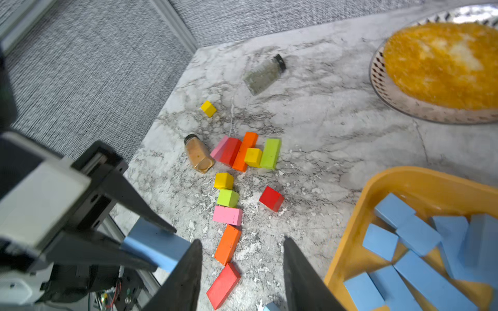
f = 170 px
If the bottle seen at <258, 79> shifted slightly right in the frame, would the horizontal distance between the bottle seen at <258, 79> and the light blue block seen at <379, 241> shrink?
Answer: yes
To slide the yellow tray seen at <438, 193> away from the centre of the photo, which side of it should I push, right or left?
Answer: left
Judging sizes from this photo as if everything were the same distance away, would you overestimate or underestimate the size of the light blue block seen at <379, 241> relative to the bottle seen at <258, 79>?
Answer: overestimate
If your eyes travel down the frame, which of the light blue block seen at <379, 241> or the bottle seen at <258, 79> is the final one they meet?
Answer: the light blue block
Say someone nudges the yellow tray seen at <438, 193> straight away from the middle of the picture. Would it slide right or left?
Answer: right
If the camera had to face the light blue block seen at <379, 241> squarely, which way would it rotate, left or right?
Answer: right
